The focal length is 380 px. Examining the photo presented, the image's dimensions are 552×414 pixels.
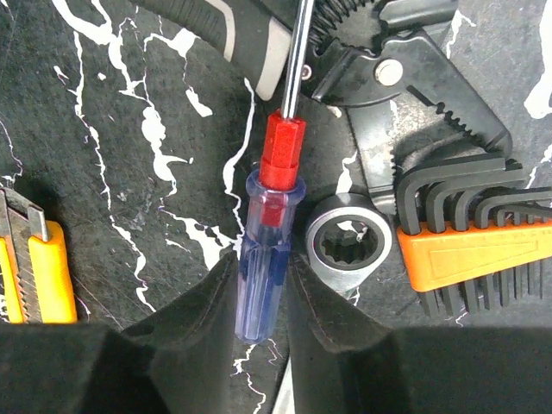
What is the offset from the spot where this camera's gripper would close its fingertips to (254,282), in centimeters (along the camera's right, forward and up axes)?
(0.3, -0.3, -1.0)

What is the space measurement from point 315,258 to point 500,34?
9.3cm

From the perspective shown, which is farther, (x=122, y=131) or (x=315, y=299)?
(x=122, y=131)

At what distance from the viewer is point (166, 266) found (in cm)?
16.7

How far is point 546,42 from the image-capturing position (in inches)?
4.34

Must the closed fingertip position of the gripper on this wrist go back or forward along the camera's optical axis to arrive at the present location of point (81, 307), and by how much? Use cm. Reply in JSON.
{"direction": "forward", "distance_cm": 3.7}

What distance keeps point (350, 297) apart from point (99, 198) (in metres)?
0.116

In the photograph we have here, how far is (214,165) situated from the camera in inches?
5.45

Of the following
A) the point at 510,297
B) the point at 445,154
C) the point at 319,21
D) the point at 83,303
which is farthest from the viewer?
the point at 83,303

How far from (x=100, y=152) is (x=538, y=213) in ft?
0.517

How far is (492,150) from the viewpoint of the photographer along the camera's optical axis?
12.5cm

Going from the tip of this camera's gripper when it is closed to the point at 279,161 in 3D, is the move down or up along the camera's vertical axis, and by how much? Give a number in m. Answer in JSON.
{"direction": "up", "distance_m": 0.033}

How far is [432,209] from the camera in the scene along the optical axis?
12.9 cm

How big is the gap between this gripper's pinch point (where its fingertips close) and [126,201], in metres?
0.053

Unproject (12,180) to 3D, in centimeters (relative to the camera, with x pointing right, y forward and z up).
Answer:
(-10.8, 14.8, 1.1)

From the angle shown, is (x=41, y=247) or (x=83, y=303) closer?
(x=41, y=247)

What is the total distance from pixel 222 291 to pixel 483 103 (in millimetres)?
97

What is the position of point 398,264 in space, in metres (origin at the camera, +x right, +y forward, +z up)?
(0.051, 0.156, -0.024)

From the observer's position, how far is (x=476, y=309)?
0.159 m

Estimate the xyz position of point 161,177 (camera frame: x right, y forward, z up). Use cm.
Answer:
(-4.4, 14.3, 1.1)

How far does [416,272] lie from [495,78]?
72mm

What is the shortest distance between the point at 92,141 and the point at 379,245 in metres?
0.114

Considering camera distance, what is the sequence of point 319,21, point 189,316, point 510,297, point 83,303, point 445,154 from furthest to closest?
point 83,303 → point 510,297 → point 445,154 → point 319,21 → point 189,316

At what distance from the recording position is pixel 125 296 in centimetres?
17.9

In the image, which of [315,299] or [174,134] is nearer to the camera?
[315,299]

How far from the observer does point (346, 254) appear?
150 mm

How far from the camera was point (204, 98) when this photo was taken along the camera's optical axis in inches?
4.95
